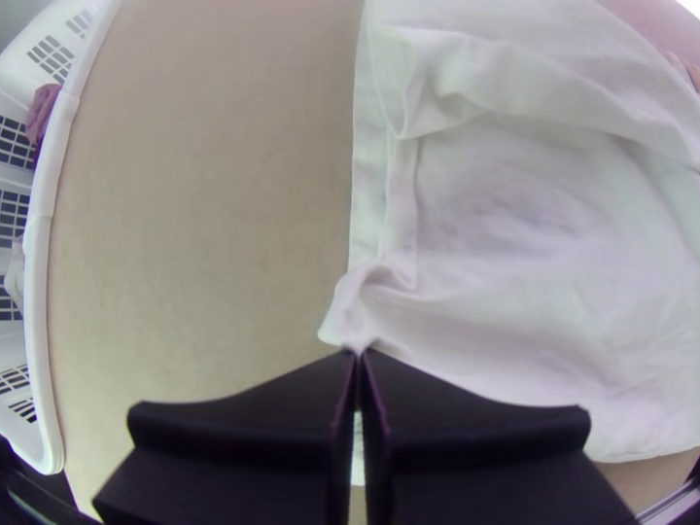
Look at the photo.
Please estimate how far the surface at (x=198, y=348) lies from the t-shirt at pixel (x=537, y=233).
192 mm
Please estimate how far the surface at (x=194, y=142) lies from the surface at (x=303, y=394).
172 mm
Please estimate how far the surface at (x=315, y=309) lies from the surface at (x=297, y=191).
62 mm
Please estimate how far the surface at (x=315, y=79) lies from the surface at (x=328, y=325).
139 mm
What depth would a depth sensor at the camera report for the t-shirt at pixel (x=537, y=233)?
156 mm
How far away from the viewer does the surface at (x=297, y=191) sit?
170 mm
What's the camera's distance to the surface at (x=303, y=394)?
62 mm
